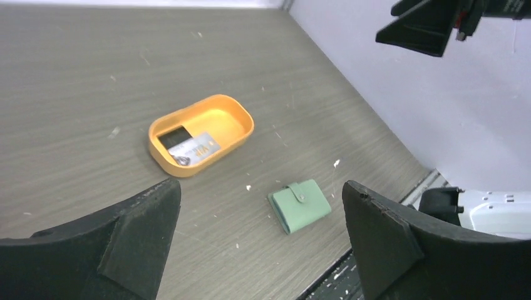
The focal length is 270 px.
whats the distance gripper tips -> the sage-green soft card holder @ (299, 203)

Roughly 34.8 cm

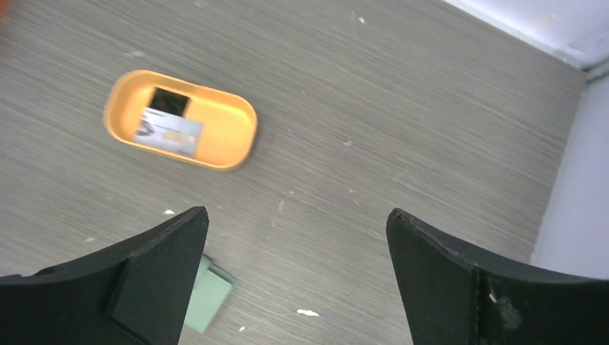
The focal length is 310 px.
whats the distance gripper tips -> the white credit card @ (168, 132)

Roughly 34.9 cm

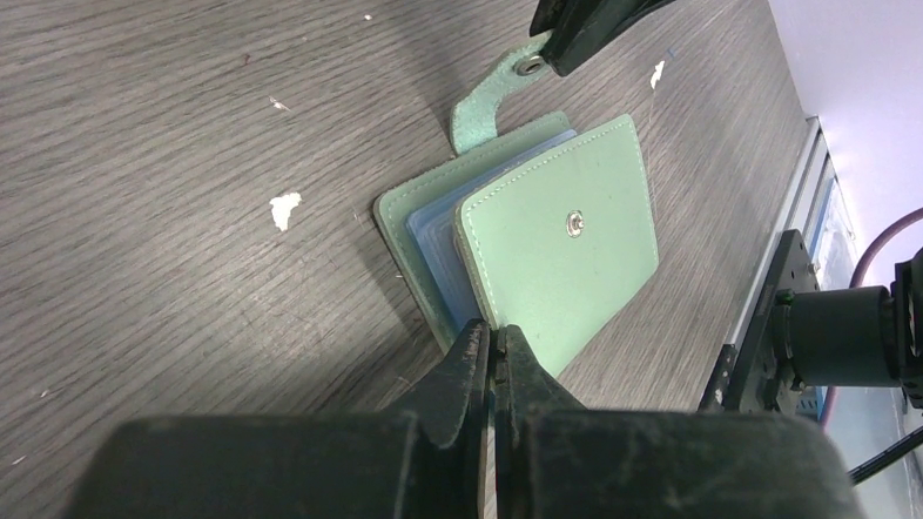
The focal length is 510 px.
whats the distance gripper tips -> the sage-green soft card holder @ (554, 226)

Roughly 4.0 cm

